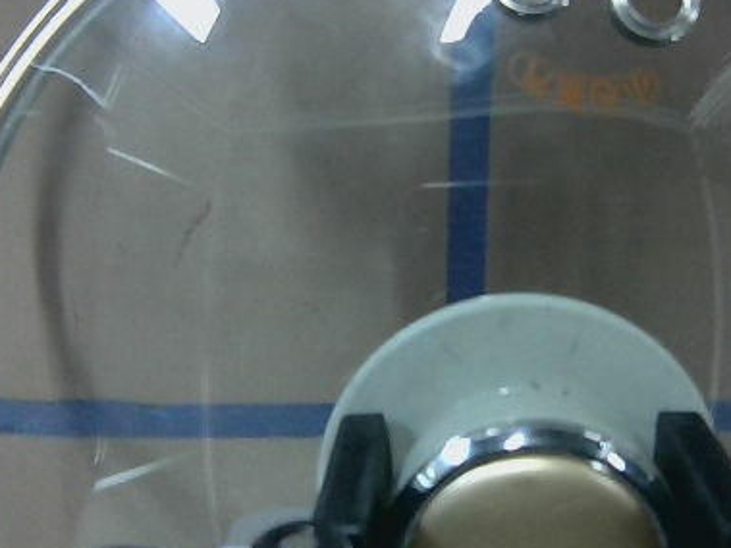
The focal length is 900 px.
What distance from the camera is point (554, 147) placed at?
21.7cm

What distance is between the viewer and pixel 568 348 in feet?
0.462

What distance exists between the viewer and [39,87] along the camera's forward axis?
19.3 cm

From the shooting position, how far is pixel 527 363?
0.140 metres

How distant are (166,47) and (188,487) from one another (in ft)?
0.387

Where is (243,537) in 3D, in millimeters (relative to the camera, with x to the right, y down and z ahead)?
(-33, 72, 252)

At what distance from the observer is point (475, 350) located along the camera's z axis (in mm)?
142

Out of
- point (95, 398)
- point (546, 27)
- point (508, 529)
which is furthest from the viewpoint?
point (95, 398)

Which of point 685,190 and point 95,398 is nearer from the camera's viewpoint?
point 685,190

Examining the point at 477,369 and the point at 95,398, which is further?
the point at 95,398

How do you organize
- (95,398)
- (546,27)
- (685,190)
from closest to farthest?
(546,27) → (685,190) → (95,398)

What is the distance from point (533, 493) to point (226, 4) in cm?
12.2

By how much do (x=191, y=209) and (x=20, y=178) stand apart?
0.038m

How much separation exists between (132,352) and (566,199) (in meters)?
0.117

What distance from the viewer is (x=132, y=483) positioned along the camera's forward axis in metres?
0.249

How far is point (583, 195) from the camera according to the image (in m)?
0.222

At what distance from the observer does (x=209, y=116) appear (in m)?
0.213

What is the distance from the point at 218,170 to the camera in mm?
221

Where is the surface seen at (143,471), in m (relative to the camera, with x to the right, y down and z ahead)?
(-0.058, 0.052, 0.249)

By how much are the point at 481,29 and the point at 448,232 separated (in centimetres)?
5.3

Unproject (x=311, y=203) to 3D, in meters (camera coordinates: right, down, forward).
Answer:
(-0.013, -0.017, 0.226)

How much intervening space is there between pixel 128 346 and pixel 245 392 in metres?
0.032

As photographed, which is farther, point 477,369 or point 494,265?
point 494,265
